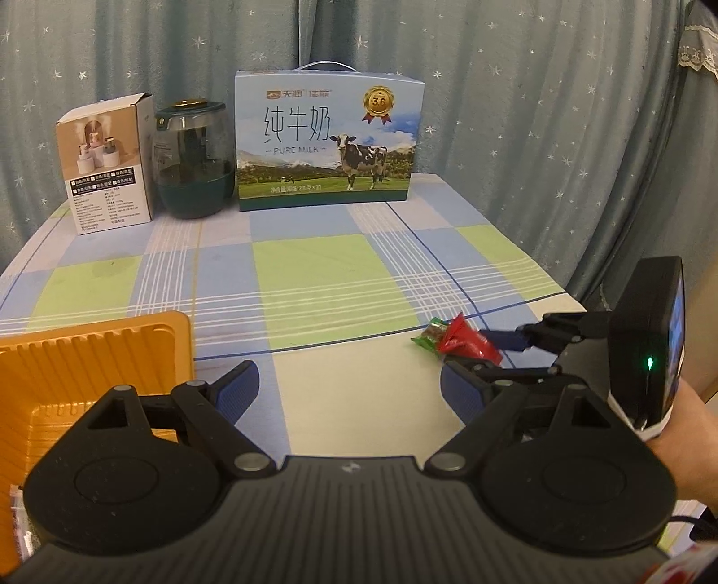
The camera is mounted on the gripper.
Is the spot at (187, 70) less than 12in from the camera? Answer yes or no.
no
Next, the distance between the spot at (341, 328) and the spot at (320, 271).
around 3.5in
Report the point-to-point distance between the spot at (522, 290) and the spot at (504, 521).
around 15.7in
